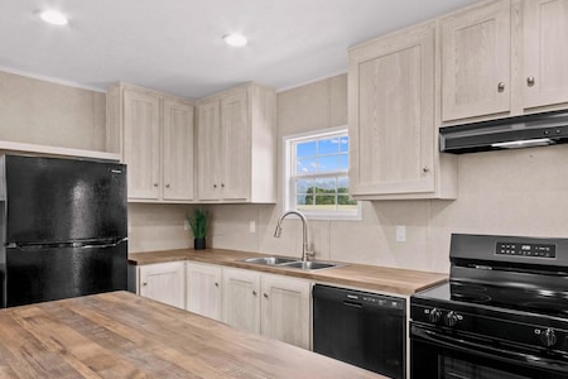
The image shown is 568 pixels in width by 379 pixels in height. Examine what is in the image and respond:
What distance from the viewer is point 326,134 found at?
3470 mm

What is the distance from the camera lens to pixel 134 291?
337 cm

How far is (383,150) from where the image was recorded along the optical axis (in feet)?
8.72

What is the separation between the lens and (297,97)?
3691mm

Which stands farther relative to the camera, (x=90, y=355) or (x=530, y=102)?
(x=530, y=102)

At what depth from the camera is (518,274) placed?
2.19 m

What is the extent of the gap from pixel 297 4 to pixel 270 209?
2.00 metres

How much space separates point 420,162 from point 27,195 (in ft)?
8.33

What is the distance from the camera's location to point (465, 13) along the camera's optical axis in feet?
7.60

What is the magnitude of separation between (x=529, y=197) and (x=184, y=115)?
10.1 ft

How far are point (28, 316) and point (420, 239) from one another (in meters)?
2.33

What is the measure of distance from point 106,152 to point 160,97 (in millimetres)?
727

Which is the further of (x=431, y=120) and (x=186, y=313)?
(x=431, y=120)

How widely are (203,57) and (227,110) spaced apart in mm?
816

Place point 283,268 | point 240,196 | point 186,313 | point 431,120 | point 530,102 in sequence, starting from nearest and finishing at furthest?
point 186,313 < point 530,102 < point 431,120 < point 283,268 < point 240,196

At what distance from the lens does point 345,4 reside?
7.53 ft

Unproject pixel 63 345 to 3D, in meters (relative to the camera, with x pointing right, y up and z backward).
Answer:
(-0.64, -0.45, -1.13)

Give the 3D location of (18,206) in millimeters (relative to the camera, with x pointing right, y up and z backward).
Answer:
(-1726, -112, -2570)

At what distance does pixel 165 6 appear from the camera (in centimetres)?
230

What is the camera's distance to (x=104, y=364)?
3.28 feet

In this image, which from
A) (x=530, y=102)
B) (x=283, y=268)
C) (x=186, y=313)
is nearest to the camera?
(x=186, y=313)

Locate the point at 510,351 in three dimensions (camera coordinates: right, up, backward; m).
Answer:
(0.99, -0.71, -1.76)

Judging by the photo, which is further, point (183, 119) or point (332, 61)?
point (183, 119)
